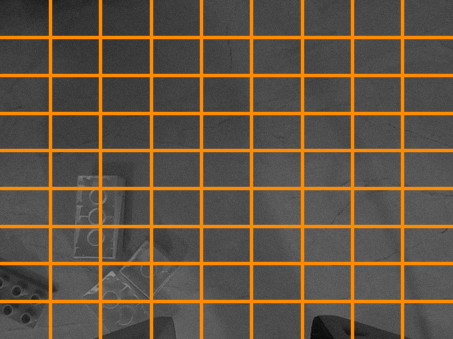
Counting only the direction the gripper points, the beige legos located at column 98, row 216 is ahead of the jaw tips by 16.3 centimetres.
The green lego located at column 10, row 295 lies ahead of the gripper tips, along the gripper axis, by 14.1 centimetres.
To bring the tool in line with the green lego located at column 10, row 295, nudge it left.
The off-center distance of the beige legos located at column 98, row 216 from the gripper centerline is 10.9 centimetres left.
